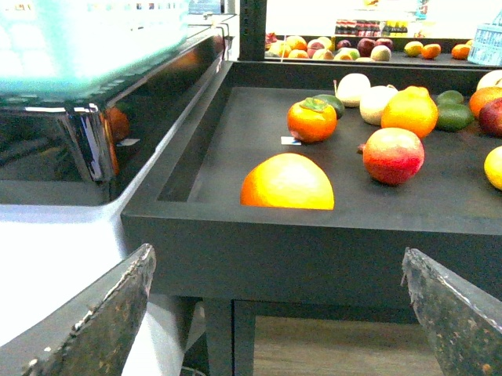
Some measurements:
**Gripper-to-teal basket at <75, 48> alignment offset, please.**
12.1 centimeters left / 4.9 centimeters up.

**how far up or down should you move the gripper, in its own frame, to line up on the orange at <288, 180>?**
6.3 centimeters down.

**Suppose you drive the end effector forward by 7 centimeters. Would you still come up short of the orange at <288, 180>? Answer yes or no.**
Yes.

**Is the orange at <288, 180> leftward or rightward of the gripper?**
Right.

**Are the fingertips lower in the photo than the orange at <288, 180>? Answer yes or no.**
Yes.

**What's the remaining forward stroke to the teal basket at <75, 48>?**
14.2 centimeters.

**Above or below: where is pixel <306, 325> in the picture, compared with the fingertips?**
Below.

